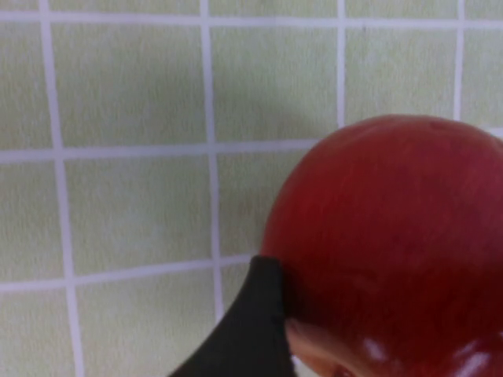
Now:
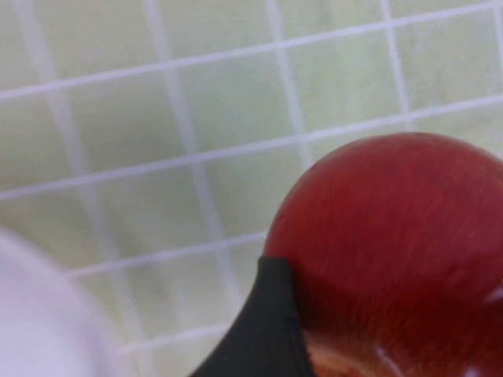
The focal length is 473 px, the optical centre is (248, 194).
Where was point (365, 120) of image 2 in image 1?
[296, 135]
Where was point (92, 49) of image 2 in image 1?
out of view
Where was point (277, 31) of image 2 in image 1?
[204, 1]
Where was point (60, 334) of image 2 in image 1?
out of view
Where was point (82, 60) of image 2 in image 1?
out of view
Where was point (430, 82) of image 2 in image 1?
[376, 102]
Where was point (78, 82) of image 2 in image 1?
out of view
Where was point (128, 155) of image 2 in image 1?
out of view
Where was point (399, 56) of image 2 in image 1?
[347, 65]
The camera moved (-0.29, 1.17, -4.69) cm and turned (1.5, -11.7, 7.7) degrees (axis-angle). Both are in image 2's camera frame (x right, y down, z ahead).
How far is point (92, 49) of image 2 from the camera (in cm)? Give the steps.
In image 1: out of view, so can't triangulate
Depth by eye ≈ 20.1 cm
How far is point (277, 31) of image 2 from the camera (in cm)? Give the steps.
In image 1: (204, 1)
Lens distortion: small
Without the rotation = (204, 1) rotated by (-1.5, 11.7, -7.7) degrees = (276, 17)
Disparity in y = 17 − 31 = -14 px
Pixels from centre = 17 − 194 = -177 px
Depth = (focal length × move down − pixels from centre × move ahead) ÷ disparity = (473 × 1.17 − (-177) × (-4.69)) ÷ (-14) = (553.41 − 830.13) ÷ (-14) = -276.72 ÷ (-14) = 19.8 cm
